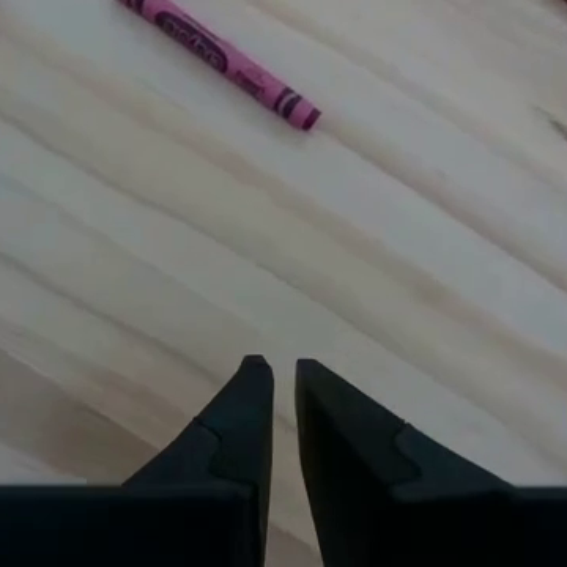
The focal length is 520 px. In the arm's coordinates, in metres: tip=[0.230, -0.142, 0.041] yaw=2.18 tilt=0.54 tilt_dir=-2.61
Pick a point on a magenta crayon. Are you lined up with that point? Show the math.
Magenta crayon: pixel (221, 65)
Where the gripper would land: (267, 377)
Offset right in the picture ≈ -0.014 m
Offset up in the picture ≈ 0.102 m
Picture right, in the arm's axes = (cos(yaw), sin(yaw)) = (cos(2.18), sin(2.18)) = (-0.572, 0.820)
Picture up, in the arm's axes = (-sin(yaw), cos(yaw)) = (-0.820, -0.572)
Move = offset right · picture right + offset up · picture up = -0.014 · (-0.572, 0.820) + 0.102 · (-0.820, -0.572) = (-0.076, -0.070) m
Target = tip + move = (0.230, -0.142) + (-0.076, -0.070) = (0.154, -0.212) m
Length of the move = √((-0.076)² + (-0.070)²) = 0.103 m
Lined up (within 0.02 m)? 0.103 ≥ 0.02, so no
